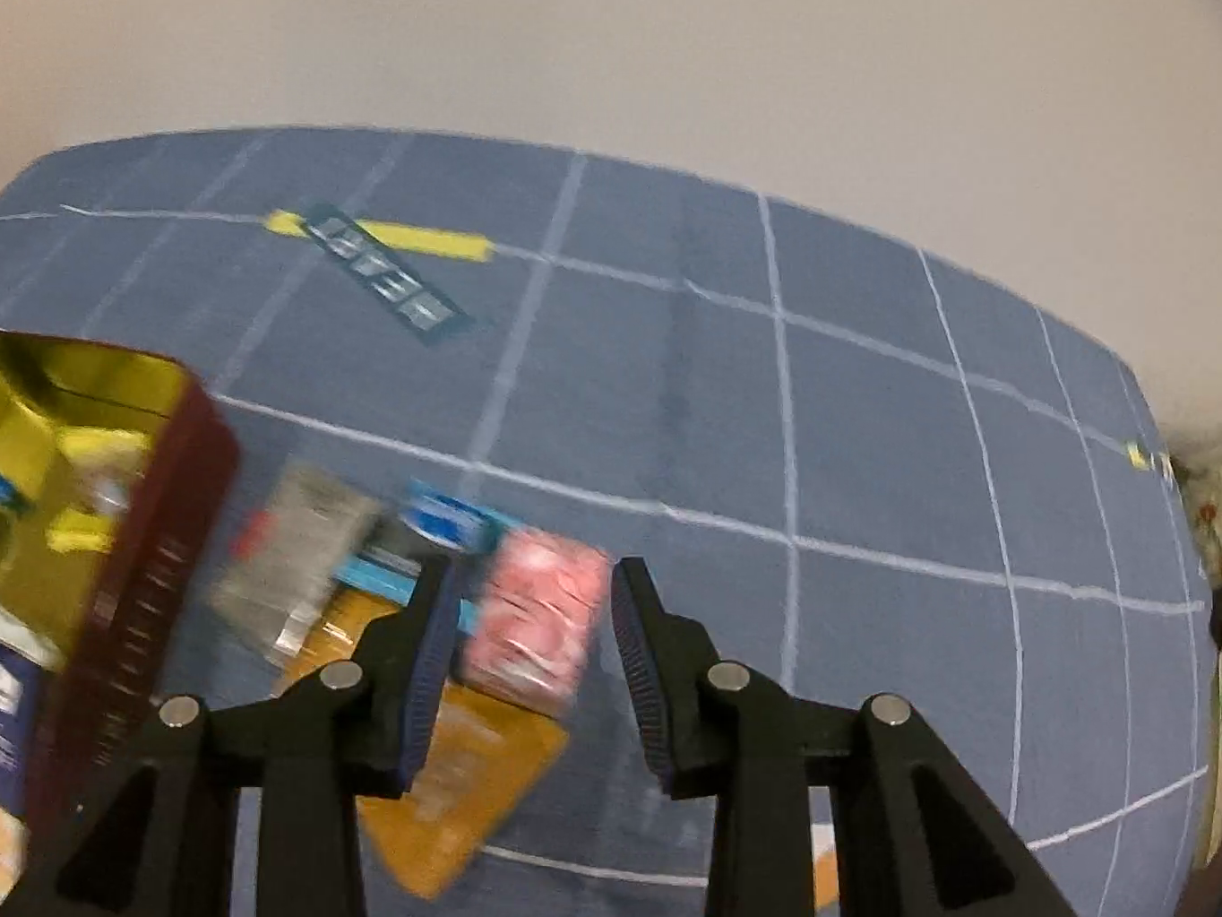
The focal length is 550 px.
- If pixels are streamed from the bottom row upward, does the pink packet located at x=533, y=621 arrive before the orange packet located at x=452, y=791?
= no
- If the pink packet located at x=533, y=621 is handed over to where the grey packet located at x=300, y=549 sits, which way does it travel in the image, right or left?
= left
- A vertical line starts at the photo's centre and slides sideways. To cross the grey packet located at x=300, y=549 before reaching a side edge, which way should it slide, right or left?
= left
